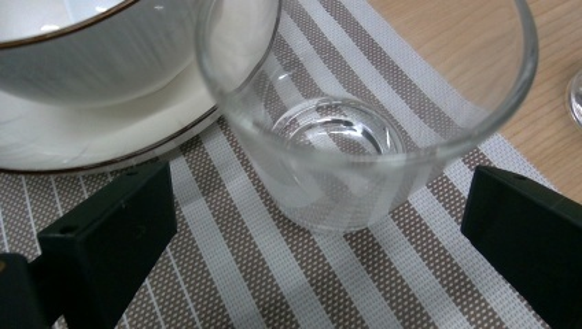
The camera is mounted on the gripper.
Input: Estimate how far from the lens the striped placemat near (x=227, y=273) is. [millimeters] Roughly is fine. Say it as you would aloud.
Output: one hundred twenty-six millimetres
Input: What's the as-the-crow-flies distance from the surface at (x=555, y=151) to the striped placemat near (x=227, y=273) (millimeters)? Roughly is fine. Say it as you would aloud.
Output: one hundred sixty-three millimetres
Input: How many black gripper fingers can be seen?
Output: Two black gripper fingers can be seen.
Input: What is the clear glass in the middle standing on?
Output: It is standing on a striped grey and white placemat.
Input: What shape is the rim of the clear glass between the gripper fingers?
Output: Round
